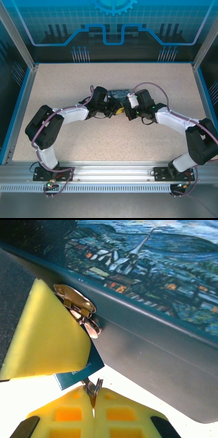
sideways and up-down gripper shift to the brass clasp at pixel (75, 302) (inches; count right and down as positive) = (-0.4, -1.9)
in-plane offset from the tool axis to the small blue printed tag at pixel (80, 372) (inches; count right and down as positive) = (-0.3, -0.6)
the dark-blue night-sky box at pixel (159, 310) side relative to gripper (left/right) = right
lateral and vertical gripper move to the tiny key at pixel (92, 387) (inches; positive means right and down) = (0.0, -0.3)
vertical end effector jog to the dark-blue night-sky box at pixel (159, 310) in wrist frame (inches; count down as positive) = -2.0
